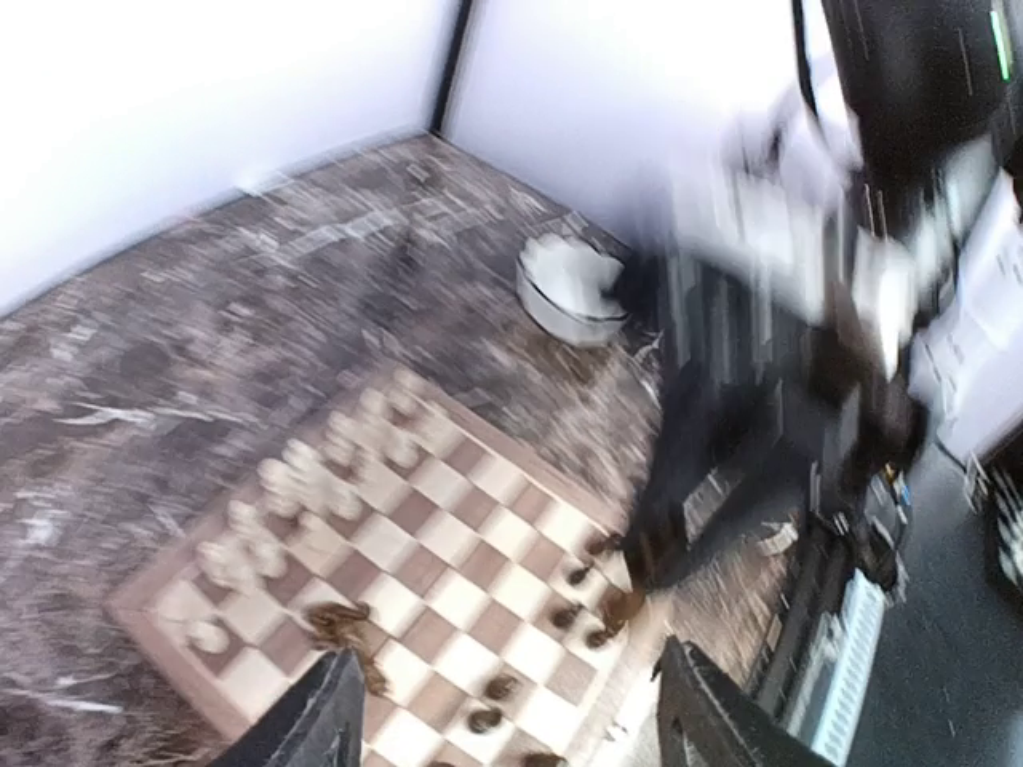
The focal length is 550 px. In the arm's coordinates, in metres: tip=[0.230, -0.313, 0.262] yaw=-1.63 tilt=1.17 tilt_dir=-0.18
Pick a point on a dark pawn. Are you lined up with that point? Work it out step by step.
Dark pawn: at (485, 719)
Spot straight below the gripper: (398, 750)
Gap right in the picture ≈ 0.050 m
Gap up in the picture ≈ 0.022 m
Picture right, in the arm's axes = (cos(yaw), sin(yaw)) = (cos(-1.63), sin(-1.63)) = (-0.059, -0.998)
Picture up, in the arm's axes = (-sin(yaw), cos(yaw)) = (0.998, -0.059)
Move = gap right × picture right + gap up × picture up = 0.050 × (-0.059, -0.998) + 0.022 × (0.998, -0.059) = (0.019, -0.051) m
Goal = tip + move = (0.230, -0.313) + (0.019, -0.051) = (0.249, -0.364) m
Distance to move = √(0.019² + (-0.051)²) = 0.054 m
Lined up (within 0.02 m)? 0.054 ≥ 0.02, so no
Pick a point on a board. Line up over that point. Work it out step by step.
Board: at (464, 539)
Spot straight below the gripper: (398, 750)
Gap right in the picture ≈ 0.035 m
Gap up in the picture ≈ 0.141 m
Picture right, in the arm's axes = (cos(yaw), sin(yaw)) = (cos(-1.63), sin(-1.63)) = (-0.059, -0.998)
Picture up, in the arm's axes = (-sin(yaw), cos(yaw)) = (0.998, -0.059)
Move = gap right × picture right + gap up × picture up = 0.035 × (-0.059, -0.998) + 0.141 × (0.998, -0.059) = (0.139, -0.043) m
Goal = tip + move = (0.230, -0.313) + (0.139, -0.043) = (0.369, -0.356) m
Distance to move = √(0.139² + (-0.043)²) = 0.145 m
Already lined up (within 0.02 m)? 0.145 ≥ 0.02, so no
